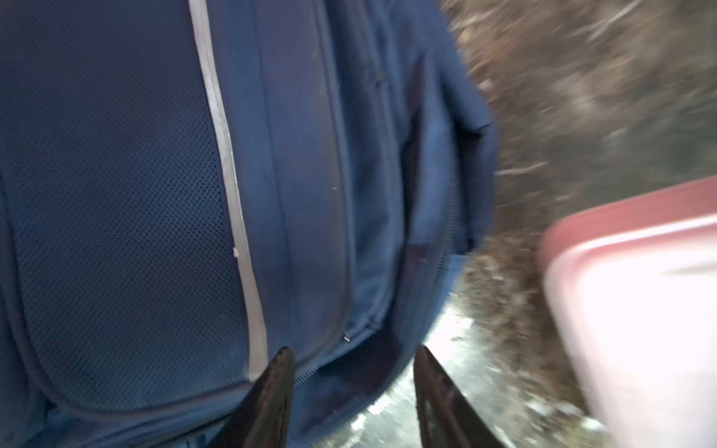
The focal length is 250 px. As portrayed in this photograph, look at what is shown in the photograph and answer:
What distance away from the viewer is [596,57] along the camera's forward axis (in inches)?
7.22

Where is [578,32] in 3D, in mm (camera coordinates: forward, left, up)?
(183, -165, 126)

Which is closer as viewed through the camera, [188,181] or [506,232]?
[188,181]

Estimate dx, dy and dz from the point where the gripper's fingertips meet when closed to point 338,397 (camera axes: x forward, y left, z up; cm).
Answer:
(5.0, 0.7, -4.6)

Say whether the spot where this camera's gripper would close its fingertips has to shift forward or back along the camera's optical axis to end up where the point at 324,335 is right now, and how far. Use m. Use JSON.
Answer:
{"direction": "forward", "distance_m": 0.033}

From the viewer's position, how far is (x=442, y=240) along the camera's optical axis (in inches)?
5.00

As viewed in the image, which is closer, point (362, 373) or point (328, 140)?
point (328, 140)

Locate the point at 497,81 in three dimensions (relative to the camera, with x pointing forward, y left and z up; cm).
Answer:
(18.4, -10.6, 9.3)

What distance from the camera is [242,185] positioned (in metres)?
0.120

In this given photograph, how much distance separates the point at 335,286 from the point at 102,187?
0.386ft

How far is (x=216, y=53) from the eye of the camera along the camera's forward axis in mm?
117

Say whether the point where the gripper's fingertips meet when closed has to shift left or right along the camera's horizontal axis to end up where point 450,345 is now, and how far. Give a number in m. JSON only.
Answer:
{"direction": "right", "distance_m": 0.075}

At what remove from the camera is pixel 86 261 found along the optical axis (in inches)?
4.64

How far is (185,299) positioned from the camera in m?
0.121

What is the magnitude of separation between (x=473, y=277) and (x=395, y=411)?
0.111m

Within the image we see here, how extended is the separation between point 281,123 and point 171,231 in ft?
0.234

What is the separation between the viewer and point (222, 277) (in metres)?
0.122

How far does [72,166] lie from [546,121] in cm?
28.5

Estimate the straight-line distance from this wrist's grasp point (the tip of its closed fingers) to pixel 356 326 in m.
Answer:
0.036

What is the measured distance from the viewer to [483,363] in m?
0.188

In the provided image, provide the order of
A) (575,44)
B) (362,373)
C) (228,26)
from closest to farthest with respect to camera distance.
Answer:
(228,26), (362,373), (575,44)

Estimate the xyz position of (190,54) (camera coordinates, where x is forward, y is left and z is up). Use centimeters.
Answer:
(11.8, 7.6, 7.1)

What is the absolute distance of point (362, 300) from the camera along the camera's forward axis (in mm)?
129

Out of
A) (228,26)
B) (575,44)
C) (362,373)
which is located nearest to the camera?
(228,26)

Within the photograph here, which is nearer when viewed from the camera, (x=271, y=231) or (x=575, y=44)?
(x=271, y=231)

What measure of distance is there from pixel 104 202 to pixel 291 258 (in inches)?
3.55

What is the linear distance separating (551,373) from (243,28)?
0.936 feet
